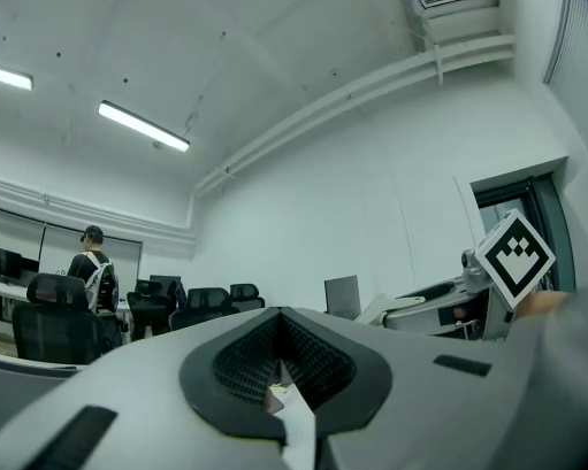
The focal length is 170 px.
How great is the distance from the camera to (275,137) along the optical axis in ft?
6.404

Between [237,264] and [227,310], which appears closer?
[227,310]

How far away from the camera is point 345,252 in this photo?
5.235 feet

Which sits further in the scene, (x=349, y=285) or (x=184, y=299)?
(x=184, y=299)

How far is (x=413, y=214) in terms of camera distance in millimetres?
1298

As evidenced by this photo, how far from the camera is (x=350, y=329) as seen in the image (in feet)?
0.278

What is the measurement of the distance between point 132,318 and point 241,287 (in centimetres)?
130.1

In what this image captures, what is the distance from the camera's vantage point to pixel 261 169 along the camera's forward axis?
8.160 feet

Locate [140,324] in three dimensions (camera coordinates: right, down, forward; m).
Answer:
(-1.650, 1.038, 1.386)

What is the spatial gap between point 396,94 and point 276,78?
4.532 feet

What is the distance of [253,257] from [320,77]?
2479 mm

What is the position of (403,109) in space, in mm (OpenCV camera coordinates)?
(1173, -1272, 1395)

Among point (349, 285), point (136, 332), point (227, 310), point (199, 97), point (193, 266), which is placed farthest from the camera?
point (193, 266)

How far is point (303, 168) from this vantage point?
203.2 centimetres

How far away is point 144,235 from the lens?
2427 mm

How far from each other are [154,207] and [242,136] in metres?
1.914

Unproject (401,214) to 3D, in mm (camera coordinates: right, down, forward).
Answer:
(913, -164, 1358)

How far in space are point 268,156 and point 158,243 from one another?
2567 mm

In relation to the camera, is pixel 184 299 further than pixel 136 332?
Yes

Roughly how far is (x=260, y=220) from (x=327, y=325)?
2.279 meters

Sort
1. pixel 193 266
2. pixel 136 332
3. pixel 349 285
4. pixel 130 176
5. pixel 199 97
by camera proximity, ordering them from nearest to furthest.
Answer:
pixel 349 285
pixel 136 332
pixel 199 97
pixel 130 176
pixel 193 266

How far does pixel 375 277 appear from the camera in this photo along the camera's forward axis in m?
1.409

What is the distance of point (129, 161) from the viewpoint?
199.6cm
